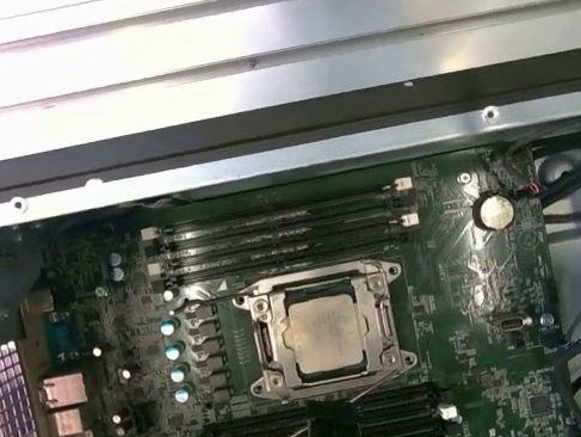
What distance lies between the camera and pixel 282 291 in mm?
283

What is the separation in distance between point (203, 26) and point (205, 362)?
8.56 inches

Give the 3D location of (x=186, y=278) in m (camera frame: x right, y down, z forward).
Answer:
(-0.064, 0.037, 0.291)

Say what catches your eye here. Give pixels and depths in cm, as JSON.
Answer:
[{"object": "cpu", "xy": [327, 333], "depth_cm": 28.1}, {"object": "green board", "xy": [486, 367], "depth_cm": 28.7}]

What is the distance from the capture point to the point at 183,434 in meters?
0.29

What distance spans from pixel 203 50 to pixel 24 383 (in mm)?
229

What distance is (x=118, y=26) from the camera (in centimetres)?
32.0

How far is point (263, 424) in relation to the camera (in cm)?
28.9

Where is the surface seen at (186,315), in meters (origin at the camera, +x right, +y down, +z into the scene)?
(-0.064, 0.060, 0.292)

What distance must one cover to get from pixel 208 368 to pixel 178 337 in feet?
0.09

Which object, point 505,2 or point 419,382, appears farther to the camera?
point 505,2

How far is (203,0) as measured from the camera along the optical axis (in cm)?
31.8

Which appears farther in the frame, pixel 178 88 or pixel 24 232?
pixel 178 88

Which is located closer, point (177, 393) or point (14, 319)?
point (14, 319)

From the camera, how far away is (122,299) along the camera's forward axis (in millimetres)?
294

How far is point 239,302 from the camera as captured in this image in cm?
29.1

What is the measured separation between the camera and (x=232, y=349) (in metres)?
0.29

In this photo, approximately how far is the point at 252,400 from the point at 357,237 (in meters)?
0.12
